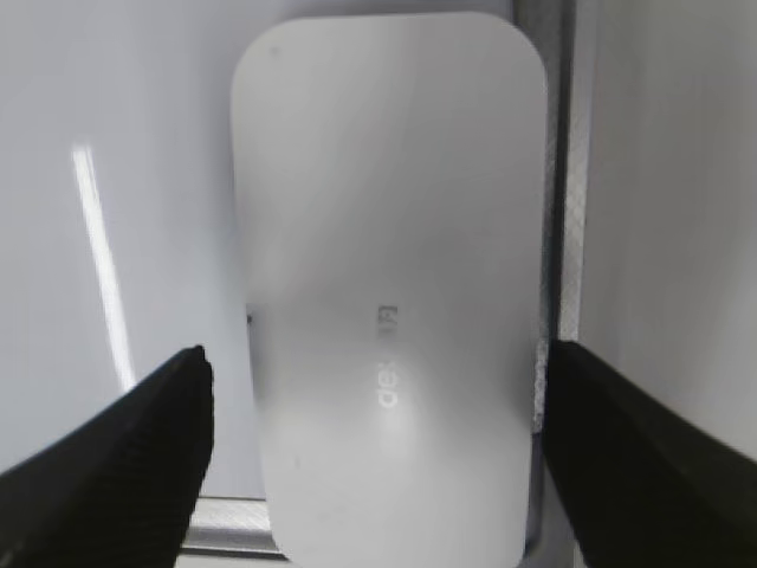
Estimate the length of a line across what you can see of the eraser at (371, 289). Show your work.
Actual span ≈ 6.1 cm
Edges: (246, 289), (541, 289)
Apparent span = 541 - 246 = 295 px
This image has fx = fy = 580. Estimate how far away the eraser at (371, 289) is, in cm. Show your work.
Distance from the camera = focal length × actual span / apparent span = 580 × 6.1 / 295 = 12.0 cm
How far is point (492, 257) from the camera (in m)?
0.115
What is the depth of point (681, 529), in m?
0.072
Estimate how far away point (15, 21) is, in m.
0.144
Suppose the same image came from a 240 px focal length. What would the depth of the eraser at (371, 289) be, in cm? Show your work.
Distance from the camera = focal length × actual span / apparent span = 240 × 6.1 / 295 = 5.0 cm
